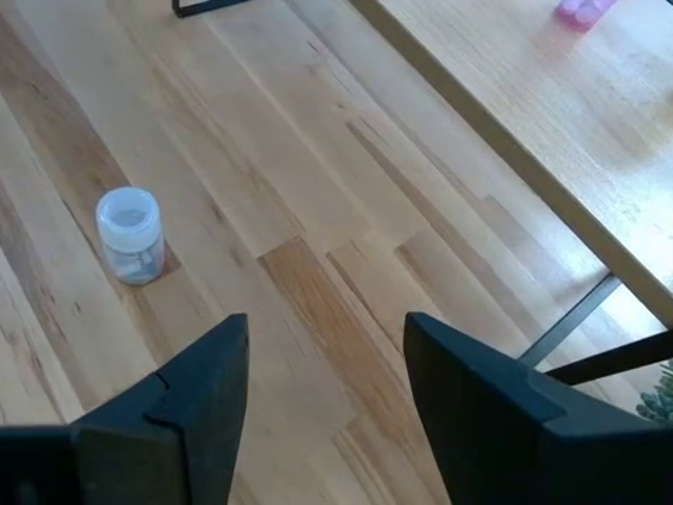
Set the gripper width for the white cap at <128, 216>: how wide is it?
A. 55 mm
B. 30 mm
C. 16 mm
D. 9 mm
B.
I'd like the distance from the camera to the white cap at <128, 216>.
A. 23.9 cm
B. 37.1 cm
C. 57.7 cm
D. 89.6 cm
A.
